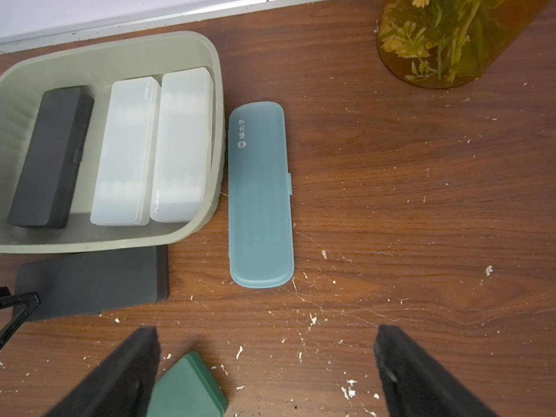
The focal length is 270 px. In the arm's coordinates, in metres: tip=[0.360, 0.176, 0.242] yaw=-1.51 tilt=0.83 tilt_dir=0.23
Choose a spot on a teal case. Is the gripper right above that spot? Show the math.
Teal case: at (261, 245)
Where the gripper would land: (291, 312)
Gap right in the picture ≈ -0.030 m
Gap up in the picture ≈ 0.067 m
Picture right, in the arm's axes = (cos(yaw), sin(yaw)) = (cos(-1.51), sin(-1.51)) = (0.061, -0.998)
Picture up, in the arm's axes = (-sin(yaw), cos(yaw)) = (0.998, 0.061)
Move = gap right * picture right + gap up * picture up = -0.030 * (0.061, -0.998) + 0.067 * (0.998, 0.061) = (0.065, 0.034) m
New position = tip + move = (0.360, 0.176) + (0.065, 0.034) = (0.425, 0.210) m
Length of the move = sqrt(0.065^2 + 0.034^2) = 0.073 m
Lined up (within 0.02 m)? 0.073 >= 0.02, so no
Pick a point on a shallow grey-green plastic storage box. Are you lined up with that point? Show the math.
Shallow grey-green plastic storage box: at (93, 66)
Where the gripper would land: (291, 312)
Gap right in the picture ≈ -0.269 m
Gap up in the picture ≈ 0.306 m
Picture right, in the arm's axes = (cos(yaw), sin(yaw)) = (cos(-1.51), sin(-1.51)) = (0.061, -0.998)
Picture up, in the arm's axes = (-sin(yaw), cos(yaw)) = (0.998, 0.061)
Move = gap right * picture right + gap up * picture up = -0.269 * (0.061, -0.998) + 0.306 * (0.998, 0.061) = (0.289, 0.287) m
New position = tip + move = (0.360, 0.176) + (0.289, 0.287) = (0.649, 0.463) m
Length of the move = sqrt(0.289^2 + 0.287^2) = 0.407 m
Lined up (within 0.02 m)? 0.407 >= 0.02, so no
